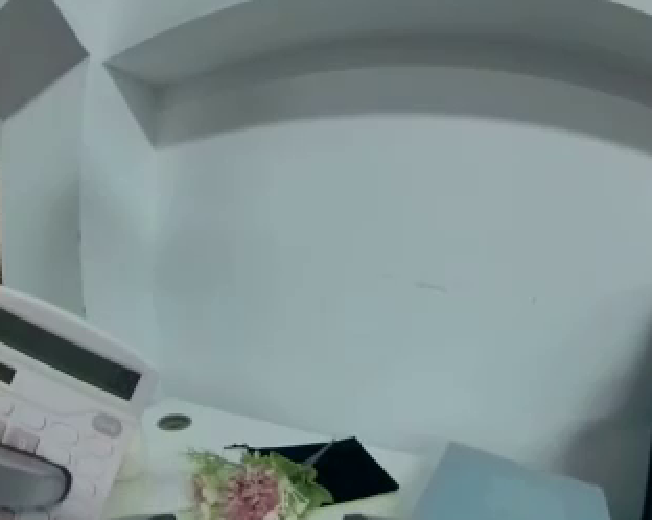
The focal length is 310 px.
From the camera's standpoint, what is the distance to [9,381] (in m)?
0.098

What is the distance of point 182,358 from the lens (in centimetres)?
64.7

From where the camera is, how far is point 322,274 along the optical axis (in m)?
0.584

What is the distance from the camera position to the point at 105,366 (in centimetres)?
12.6

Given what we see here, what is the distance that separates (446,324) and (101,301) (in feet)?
2.146

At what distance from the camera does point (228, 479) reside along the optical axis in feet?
0.789

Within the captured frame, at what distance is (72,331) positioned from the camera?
0.119m

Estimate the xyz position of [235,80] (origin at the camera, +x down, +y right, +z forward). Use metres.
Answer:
(-0.387, -0.171, 0.642)

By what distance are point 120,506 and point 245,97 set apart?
75.1cm

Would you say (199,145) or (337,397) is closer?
(337,397)

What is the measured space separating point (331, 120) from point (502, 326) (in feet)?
1.520

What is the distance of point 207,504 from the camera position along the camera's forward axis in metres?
0.236

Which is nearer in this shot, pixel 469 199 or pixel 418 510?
pixel 418 510

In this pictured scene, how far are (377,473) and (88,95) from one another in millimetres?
854

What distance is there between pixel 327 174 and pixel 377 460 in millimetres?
504

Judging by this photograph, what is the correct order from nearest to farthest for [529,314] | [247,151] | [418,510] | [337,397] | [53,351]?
[53,351], [418,510], [529,314], [337,397], [247,151]

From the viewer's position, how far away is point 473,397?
0.511 m

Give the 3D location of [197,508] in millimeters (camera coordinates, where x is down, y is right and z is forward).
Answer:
(260, -130, 242)

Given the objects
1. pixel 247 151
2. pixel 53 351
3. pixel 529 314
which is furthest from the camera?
pixel 247 151

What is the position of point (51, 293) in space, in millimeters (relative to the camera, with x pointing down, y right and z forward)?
(33, -583, 520)

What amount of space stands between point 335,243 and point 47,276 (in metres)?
0.613

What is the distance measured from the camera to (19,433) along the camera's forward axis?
0.095 meters
